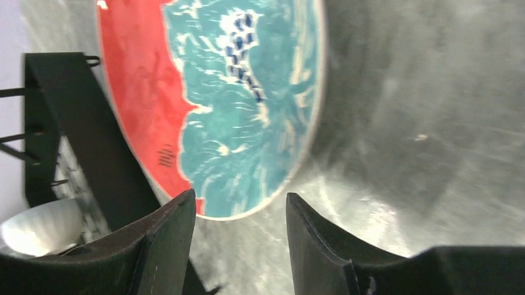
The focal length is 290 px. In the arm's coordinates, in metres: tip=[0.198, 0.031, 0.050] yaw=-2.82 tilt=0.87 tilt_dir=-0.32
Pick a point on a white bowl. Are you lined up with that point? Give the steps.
White bowl: pixel (41, 231)
Going straight down, the gripper lands at: (266, 184)
Error right in the image ≈ -0.379 m
Error up in the image ≈ -0.187 m
Image right, in the arm's axes = (cos(yaw), sin(yaw)) = (cos(-2.82), sin(-2.82)) = (-0.949, -0.316)
Image up, in the arm's axes = (-sin(yaw), cos(yaw)) = (0.316, -0.949)
Move = error right × image right + error up × image up = -0.379 × (-0.949, -0.316) + (-0.187) × (0.316, -0.949) = (0.301, 0.297) m
Goal = tip + move = (0.198, 0.031) + (0.301, 0.297) = (0.499, 0.328) m
Length of the move = √(0.301² + 0.297²) = 0.423 m
Lined up (within 0.02 m)? 0.423 ≥ 0.02, so no
